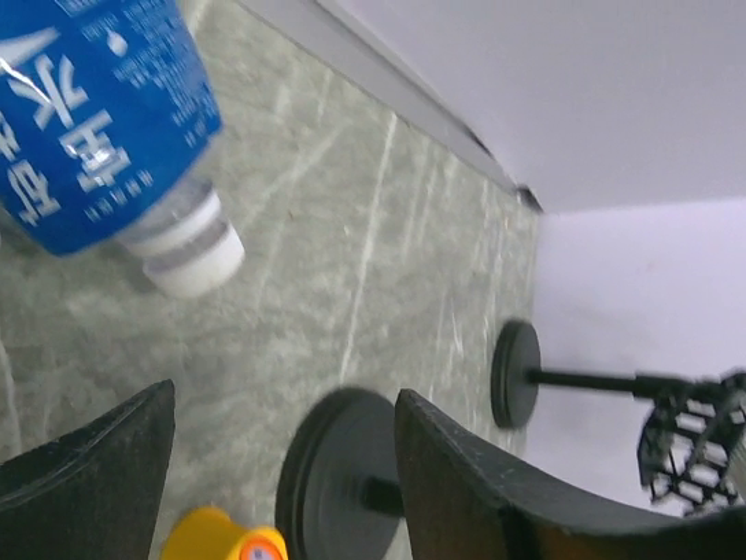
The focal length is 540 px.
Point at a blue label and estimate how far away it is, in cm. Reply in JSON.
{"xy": [80, 133], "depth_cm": 11.3}
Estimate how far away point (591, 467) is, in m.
0.583
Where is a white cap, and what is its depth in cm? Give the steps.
Pixel: (195, 253)
Endpoints: (144, 272), (233, 227)
Span in the image = √((233 - 144)² + (272 - 227)²) = 100 px
Real span ≈ 2.9 cm
Distance = focal length × real span / span in the image = 540 × 2.9 / 100 = 15.7 cm
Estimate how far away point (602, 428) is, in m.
0.577
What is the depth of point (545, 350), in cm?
61.5
